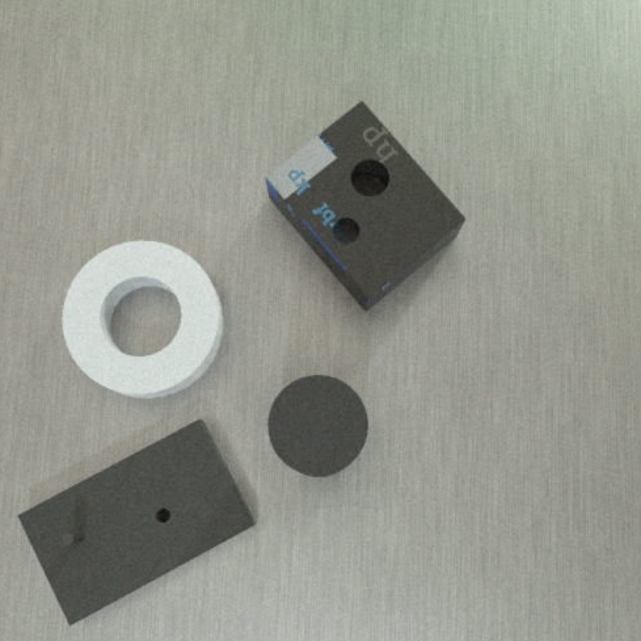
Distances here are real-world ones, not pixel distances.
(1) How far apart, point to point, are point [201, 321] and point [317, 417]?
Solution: ~3 inches
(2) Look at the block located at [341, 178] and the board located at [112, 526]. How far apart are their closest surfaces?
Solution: ~3 inches
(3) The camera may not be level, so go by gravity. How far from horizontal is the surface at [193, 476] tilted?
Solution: ~0 deg
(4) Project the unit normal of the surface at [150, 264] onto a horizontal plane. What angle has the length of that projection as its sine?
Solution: ~0 deg
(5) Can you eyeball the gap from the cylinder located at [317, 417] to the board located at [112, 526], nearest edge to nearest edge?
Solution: ~1 inch
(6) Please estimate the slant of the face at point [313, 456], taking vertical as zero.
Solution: ~90 deg
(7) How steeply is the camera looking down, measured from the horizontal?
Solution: ~81 deg
